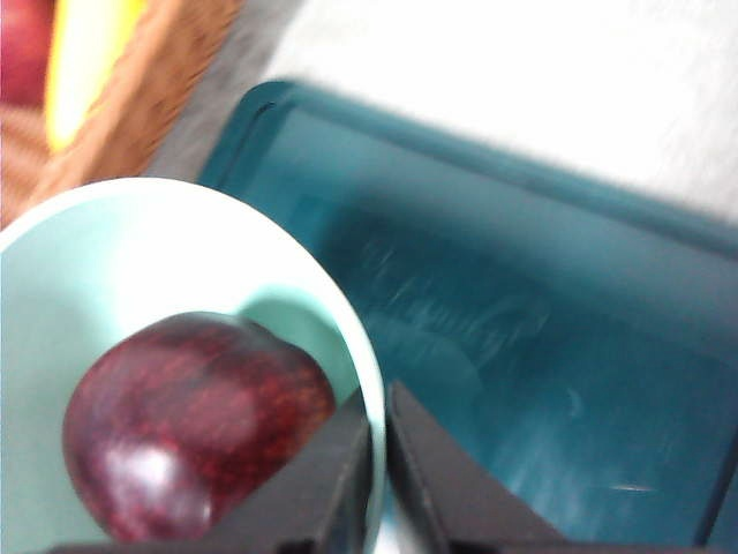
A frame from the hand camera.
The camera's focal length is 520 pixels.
What's nearer the camera in this picture, the spot at 709,394 or the plum at 189,420? Answer 'unknown' if you can't see it.
=> The plum at 189,420 is in front.
